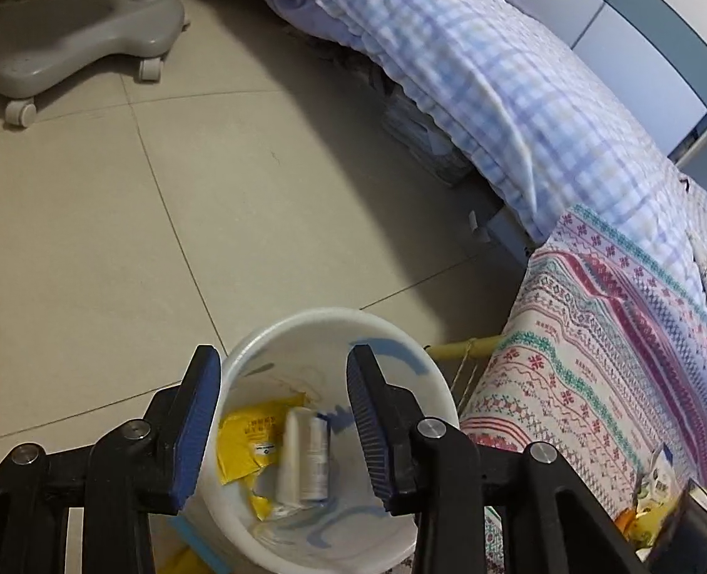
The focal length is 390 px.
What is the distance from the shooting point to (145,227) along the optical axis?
21.20 inches

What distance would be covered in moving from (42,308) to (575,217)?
776mm

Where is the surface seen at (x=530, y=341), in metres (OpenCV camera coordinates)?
(0.175, 0.055, 0.345)

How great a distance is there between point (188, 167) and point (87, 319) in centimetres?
33.9

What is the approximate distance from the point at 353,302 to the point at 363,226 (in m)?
0.174

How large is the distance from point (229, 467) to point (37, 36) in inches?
34.79

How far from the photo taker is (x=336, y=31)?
745 mm

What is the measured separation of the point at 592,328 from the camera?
15.25 inches

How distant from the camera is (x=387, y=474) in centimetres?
7.7

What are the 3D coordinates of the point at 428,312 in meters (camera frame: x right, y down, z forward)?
(0.144, 0.049, 0.726)

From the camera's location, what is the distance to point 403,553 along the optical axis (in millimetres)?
206

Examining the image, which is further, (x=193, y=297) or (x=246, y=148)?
(x=246, y=148)

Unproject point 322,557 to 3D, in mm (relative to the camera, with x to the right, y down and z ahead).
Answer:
(-12, 184, 214)

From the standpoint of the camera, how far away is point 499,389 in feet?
1.033

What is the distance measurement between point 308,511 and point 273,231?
0.464 metres

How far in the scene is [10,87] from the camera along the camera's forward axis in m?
0.426

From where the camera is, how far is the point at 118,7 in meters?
0.608

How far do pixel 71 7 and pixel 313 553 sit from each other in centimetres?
110.9

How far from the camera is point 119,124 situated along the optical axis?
60.0 cm

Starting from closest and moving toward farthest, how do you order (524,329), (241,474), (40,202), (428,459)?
(428,459) → (241,474) → (524,329) → (40,202)

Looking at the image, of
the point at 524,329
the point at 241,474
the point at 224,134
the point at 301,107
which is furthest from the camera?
the point at 301,107

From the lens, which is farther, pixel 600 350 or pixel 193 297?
pixel 193 297

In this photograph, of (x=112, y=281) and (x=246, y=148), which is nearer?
(x=112, y=281)
